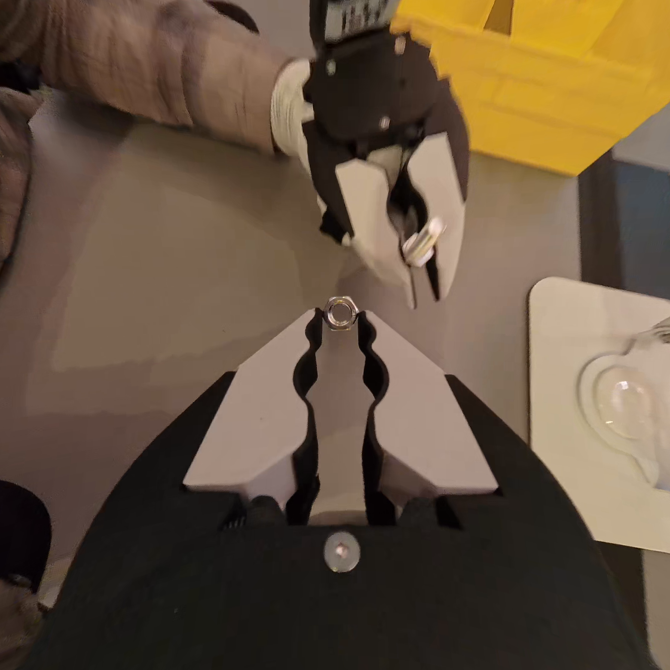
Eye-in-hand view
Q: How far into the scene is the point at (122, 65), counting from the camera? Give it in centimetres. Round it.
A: Depth: 26 cm.
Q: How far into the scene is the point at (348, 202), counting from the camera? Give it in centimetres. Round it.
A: Depth: 18 cm.
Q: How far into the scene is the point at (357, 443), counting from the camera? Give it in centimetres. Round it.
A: Depth: 24 cm.
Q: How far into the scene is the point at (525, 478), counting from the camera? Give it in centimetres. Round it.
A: Depth: 6 cm.
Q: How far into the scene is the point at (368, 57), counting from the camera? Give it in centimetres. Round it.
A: Depth: 17 cm.
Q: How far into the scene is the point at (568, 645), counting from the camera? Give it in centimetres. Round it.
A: Depth: 4 cm.
